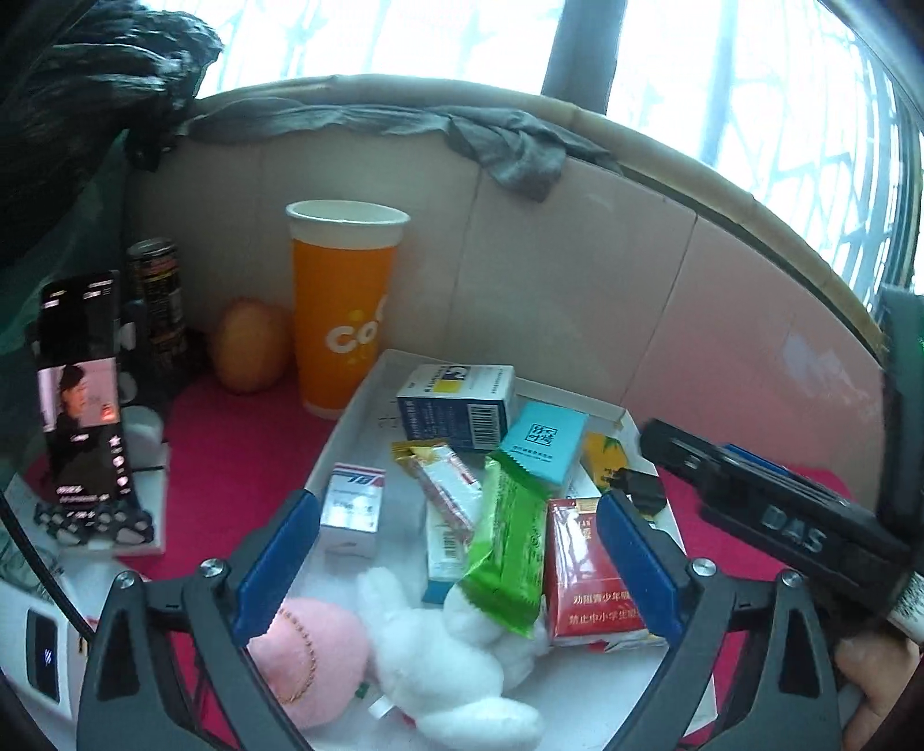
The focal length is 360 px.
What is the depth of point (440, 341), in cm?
32.3
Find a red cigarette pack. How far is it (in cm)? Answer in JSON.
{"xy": [583, 577], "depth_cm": 15.2}
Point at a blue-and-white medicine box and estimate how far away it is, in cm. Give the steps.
Position in the image: (455, 405)
Endpoints: (398, 406), (510, 409)
Span in pixels = sqrt((510 - 398)^2 + (409 - 406)^2) = 112 px
Real span: about 8.1 cm
Distance from the camera = focal length * real span / span in pixels = 360 * 8.1 / 112 = 26.0 cm
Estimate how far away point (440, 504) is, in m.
0.180
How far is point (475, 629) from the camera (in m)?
0.126
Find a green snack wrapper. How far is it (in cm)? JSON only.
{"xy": [509, 543], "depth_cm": 14.6}
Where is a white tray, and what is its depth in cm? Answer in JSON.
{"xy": [352, 416], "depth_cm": 25.1}
